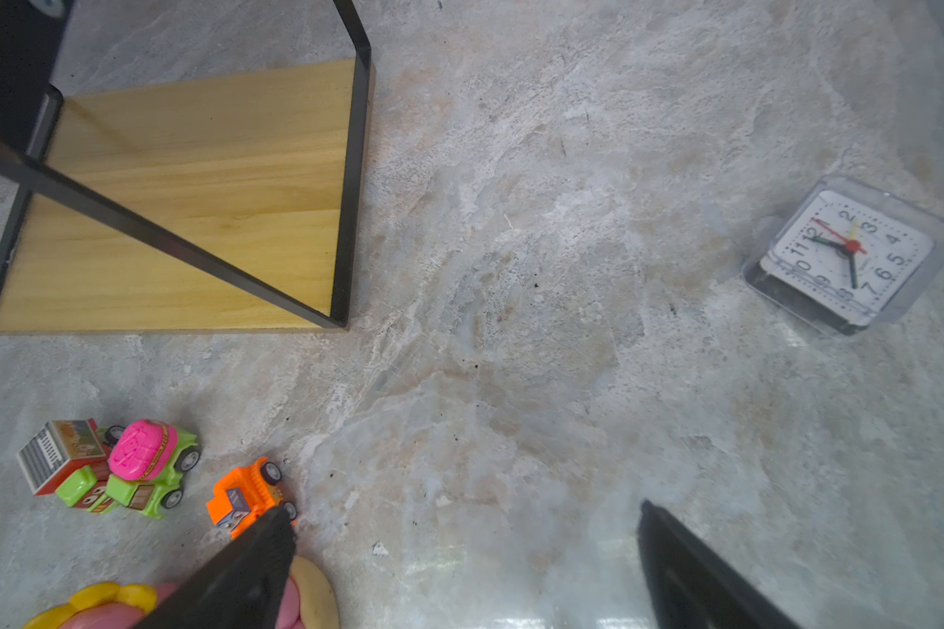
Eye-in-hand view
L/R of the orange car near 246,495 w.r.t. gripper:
left
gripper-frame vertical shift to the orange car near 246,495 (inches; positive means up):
-3.2
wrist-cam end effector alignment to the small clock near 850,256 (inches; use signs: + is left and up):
[-7.4, +1.2]
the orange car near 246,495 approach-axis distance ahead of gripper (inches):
3.0
